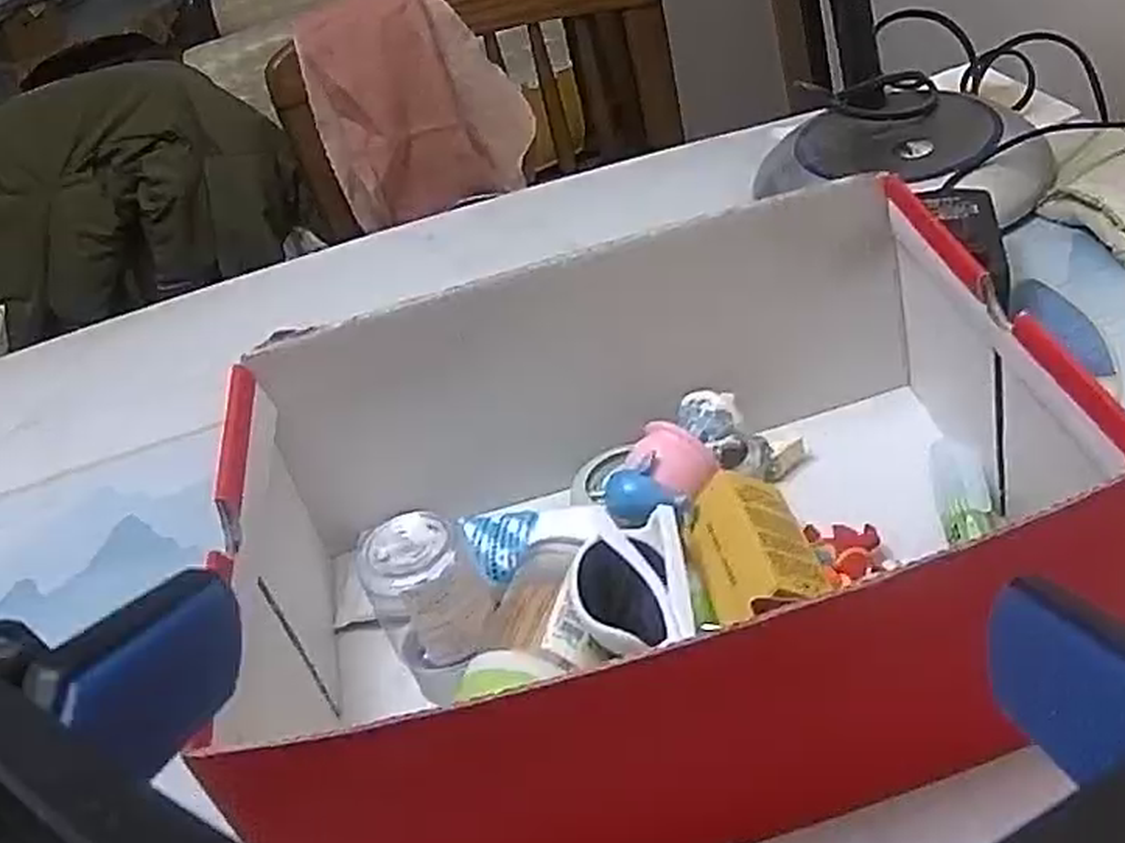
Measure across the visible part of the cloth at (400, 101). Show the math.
Actual size ≈ 21.5 cm
Edge pixels: (319, 131), (498, 67)
Size in pixels = sqrt((498 - 319)^2 + (131 - 67)^2) = 190 px
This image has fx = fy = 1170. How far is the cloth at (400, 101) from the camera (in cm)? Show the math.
Distance from the camera = focal length * actual size / size in pixels = 1170 * 21.5 / 190 = 132.4 cm
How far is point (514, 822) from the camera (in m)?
0.309
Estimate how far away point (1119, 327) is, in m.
0.525
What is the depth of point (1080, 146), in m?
0.677
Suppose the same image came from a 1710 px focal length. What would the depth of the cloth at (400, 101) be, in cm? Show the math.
Distance from the camera = focal length * actual size / size in pixels = 1710 * 21.5 / 190 = 193.5 cm
